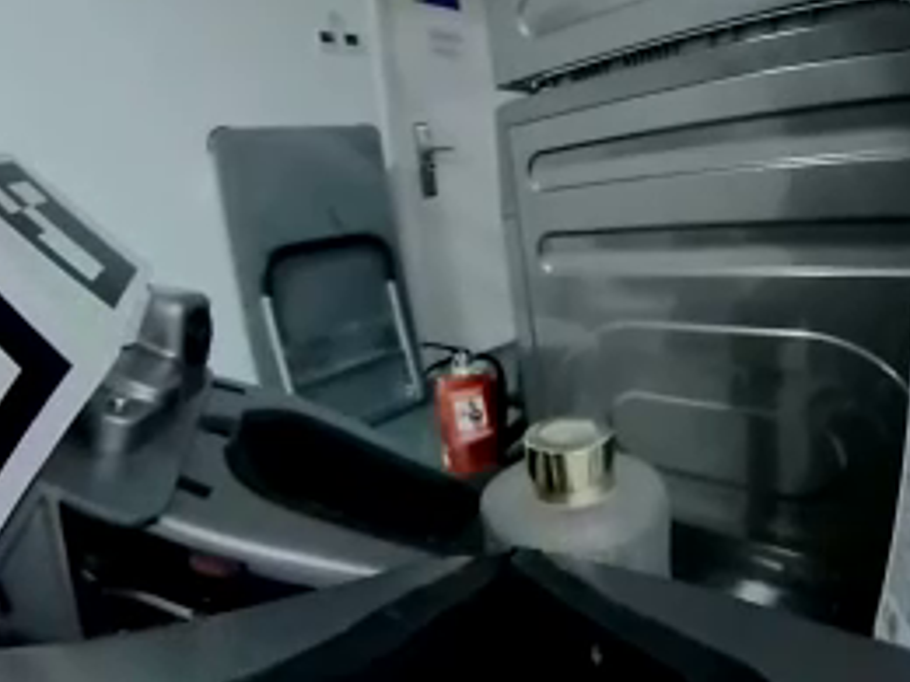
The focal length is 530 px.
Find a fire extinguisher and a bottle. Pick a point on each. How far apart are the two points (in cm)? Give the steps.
Fire extinguisher: pixel (470, 382), depth ≈ 98.6 cm
Bottle: pixel (572, 501), depth ≈ 16.2 cm
Gap across the image ≈ 12.4 cm
Depth gap = 98.6 - 16.2 = 82.4 cm
Total distance = √(gap across the image² + depth gap²) = √(12.4² + 82.4²) = 83.3 cm
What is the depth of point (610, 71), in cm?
50.0
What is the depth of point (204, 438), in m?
0.141
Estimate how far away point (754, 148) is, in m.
0.416
